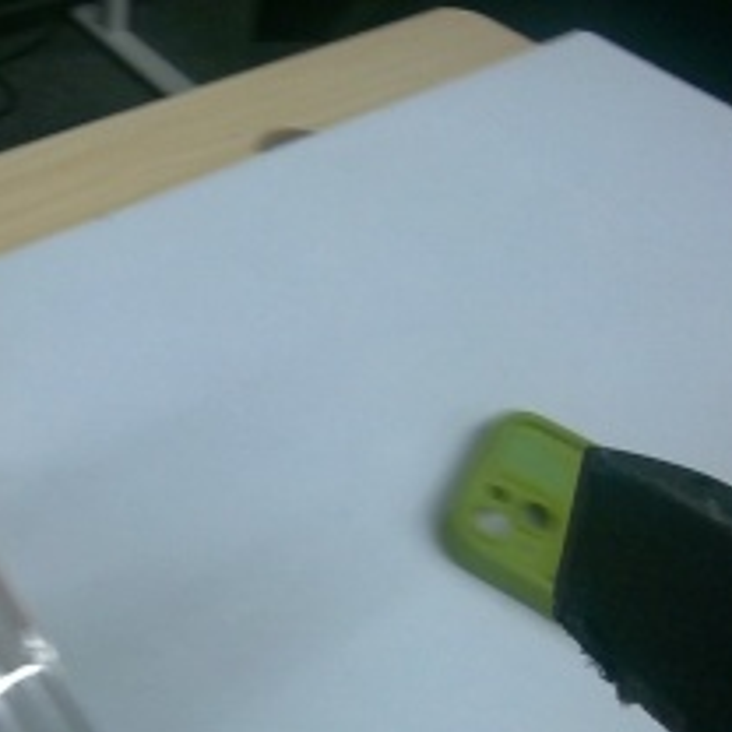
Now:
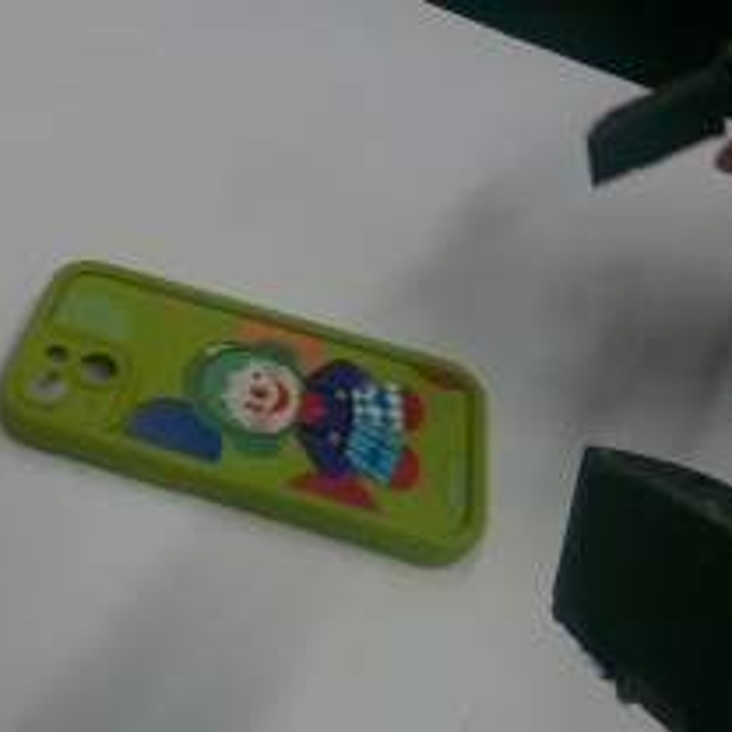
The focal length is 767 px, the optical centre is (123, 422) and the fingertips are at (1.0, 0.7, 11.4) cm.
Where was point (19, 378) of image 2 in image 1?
[465, 510]
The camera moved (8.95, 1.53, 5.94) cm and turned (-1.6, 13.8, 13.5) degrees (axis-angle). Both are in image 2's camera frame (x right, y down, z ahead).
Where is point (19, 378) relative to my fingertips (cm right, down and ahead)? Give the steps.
In image 1: (465, 510)
Lens distortion: small
Without the rotation = (465, 510) rotated by (1.6, -13.8, -13.5) degrees = (270, 427)
Disparity in x = 270 − 19 = 251 px
Pixels from centre = 270 − 123 = 147 px
Depth = (focal length × move right − pixels from centre × move ahead) ÷ disparity = (767 × 8.95 − 147 × 5.94) ÷ 251 = (6864.65 − 873.18) ÷ 251 = 5991.47 ÷ 251 = 23.9 cm
Right of the camera = (x − centre x) × depth ÷ focal length = (19 − 123) × 23.9 ÷ 767 = -3.2 cm
Down from the camera = (y − centre y) × depth ÷ focal length = (378 − 422) × 23.9 ÷ 767 = -1.4 cm
From the fingertips = (right, down, depth) − fingertips = (-3.2, -1.4, 23.9) − (1.0, 0.7, 11.4) = (-4.2, -2.1, 12.5) cm
Between the fingers? no
